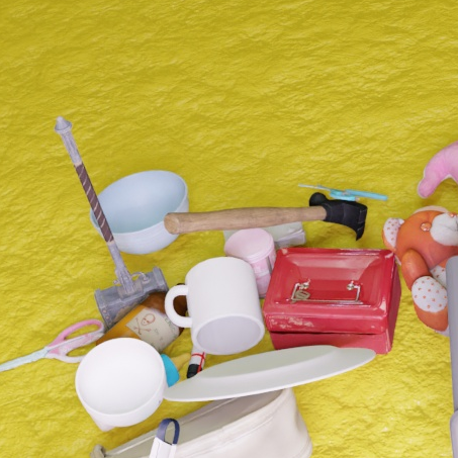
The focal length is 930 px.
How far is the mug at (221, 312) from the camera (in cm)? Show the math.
Edges: (165, 305), (260, 305)
Actual span across the view ~ 12.0 cm
Span in the image = 260 - 165 = 95 px
Depth = focal length * actual span / span in the image = 930 * 12.0 / 95 = 117.5 cm
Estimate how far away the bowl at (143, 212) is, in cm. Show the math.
Edges: (99, 200), (188, 200)
Actual span across the view ~ 13.3 cm
Span in the image = 188 - 99 = 89 px
Depth = focal length * actual span / span in the image = 930 * 13.3 / 89 = 139.0 cm
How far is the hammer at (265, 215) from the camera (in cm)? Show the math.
Edges: (167, 214), (365, 220)
Actual span across the view ~ 26.2 cm
Span in the image = sqrt((365 - 167)**2 + (220 - 214)**2) = 198 px
Depth = focal length * actual span / span in the image = 930 * 26.2 / 198 = 123.1 cm
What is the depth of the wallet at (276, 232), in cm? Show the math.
Edges: (224, 242), (305, 232)
Actual span across the view ~ 11.5 cm
Span in the image = sqrt((305 - 224)**2 + (242 - 232)**2) = 82 px
Depth = focal length * actual span / span in the image = 930 * 11.5 / 82 = 130.4 cm
